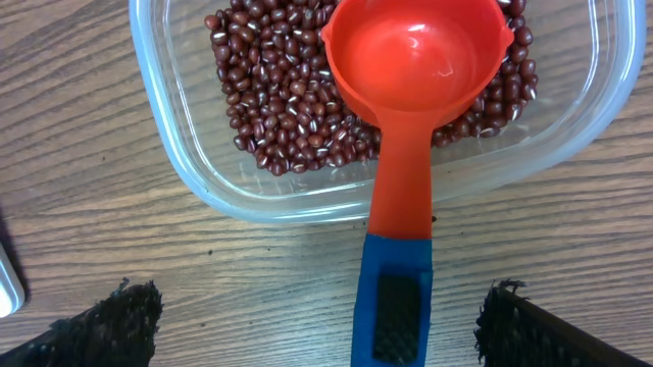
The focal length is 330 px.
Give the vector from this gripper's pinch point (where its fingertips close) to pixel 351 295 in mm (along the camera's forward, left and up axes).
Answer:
(103, -17, -33)

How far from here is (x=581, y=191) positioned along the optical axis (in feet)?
0.561

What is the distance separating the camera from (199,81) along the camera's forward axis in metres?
0.191

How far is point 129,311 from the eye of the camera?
8.0 cm

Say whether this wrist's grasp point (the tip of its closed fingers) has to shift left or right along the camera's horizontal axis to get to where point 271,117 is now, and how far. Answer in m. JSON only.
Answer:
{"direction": "left", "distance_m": 0.024}

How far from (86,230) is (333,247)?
16.5 centimetres

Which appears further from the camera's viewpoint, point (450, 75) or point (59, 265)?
point (59, 265)

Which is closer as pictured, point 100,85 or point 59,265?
point 100,85

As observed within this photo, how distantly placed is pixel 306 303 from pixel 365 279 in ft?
0.364

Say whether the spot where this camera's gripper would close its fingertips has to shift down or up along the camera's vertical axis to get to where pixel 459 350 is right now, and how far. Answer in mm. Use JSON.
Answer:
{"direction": "down", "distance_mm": 64}

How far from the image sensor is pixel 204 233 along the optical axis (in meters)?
0.206

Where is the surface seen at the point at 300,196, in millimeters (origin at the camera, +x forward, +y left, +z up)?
(191, 13, -8)

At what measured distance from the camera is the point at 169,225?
20.8 centimetres

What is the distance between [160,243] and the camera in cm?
21.1

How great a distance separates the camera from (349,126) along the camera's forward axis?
163 mm

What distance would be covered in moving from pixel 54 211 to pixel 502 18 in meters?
0.275

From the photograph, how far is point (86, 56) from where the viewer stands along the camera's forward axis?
19.9 cm

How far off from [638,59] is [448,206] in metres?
0.102

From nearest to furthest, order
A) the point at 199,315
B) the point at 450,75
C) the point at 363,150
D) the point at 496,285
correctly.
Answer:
the point at 450,75, the point at 363,150, the point at 496,285, the point at 199,315

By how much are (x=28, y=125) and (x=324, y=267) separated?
0.211 m

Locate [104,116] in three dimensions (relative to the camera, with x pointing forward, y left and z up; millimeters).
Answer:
(203, 135, 40)

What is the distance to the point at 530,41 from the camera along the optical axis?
0.133 m

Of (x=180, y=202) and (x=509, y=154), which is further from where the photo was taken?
(x=180, y=202)

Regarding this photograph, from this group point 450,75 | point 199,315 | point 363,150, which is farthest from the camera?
point 199,315

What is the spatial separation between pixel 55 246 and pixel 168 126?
175 millimetres

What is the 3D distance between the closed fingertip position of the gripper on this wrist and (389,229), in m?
0.031

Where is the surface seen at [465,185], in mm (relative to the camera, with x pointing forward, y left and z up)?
(178, -76, -2)
